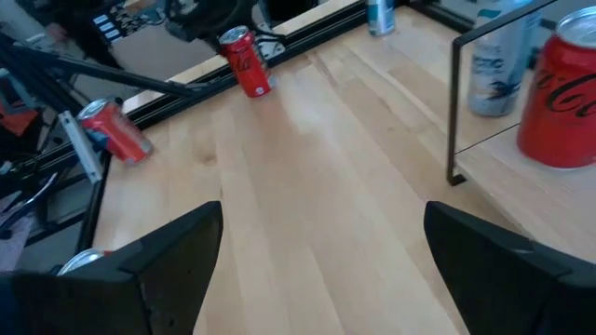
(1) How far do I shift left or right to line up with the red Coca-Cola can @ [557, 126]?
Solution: It comes to 20.6 centimetres to the right.
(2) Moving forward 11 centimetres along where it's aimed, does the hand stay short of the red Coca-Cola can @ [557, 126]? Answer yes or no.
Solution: yes
